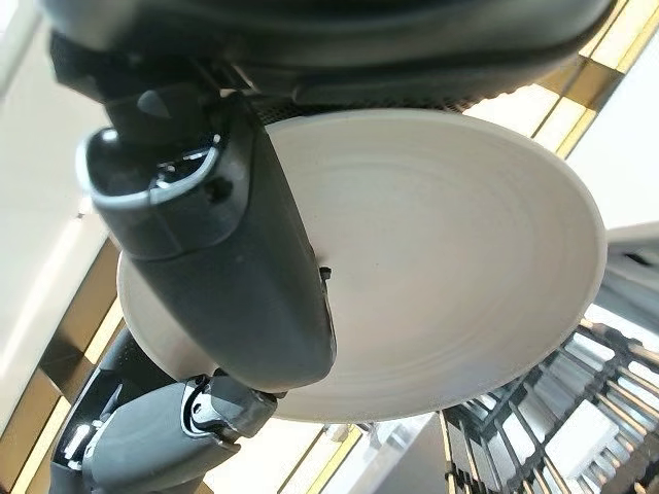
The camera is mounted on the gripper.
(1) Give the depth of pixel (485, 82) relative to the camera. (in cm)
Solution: 5.7 cm
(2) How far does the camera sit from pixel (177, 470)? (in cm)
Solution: 12.9 cm
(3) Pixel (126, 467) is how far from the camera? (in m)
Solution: 0.132 m
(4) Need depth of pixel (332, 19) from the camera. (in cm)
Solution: 4.4 cm
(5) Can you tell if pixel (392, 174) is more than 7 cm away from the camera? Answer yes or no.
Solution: yes
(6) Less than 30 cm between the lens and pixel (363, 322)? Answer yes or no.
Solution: yes
